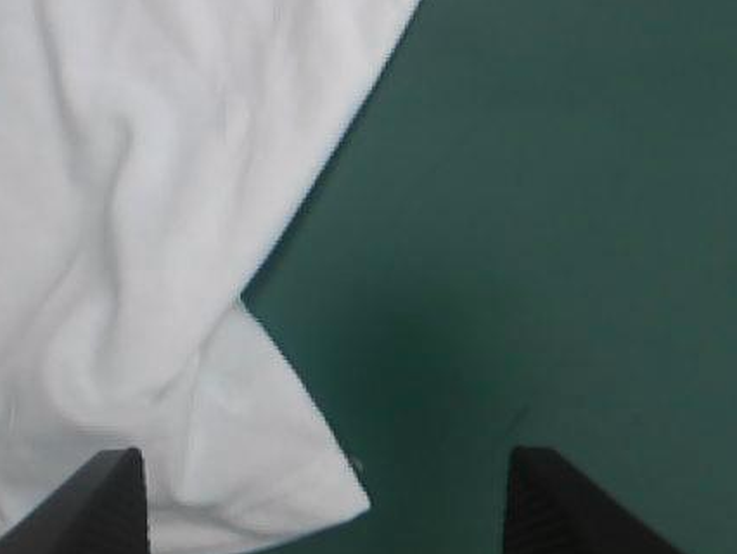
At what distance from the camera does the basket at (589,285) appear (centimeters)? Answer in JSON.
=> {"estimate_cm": null}
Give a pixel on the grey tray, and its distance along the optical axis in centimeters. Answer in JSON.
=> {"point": null, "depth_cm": null}
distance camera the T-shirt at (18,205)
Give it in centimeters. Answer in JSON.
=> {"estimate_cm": 28.9}
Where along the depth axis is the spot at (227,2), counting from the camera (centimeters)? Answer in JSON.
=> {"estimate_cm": 29.0}
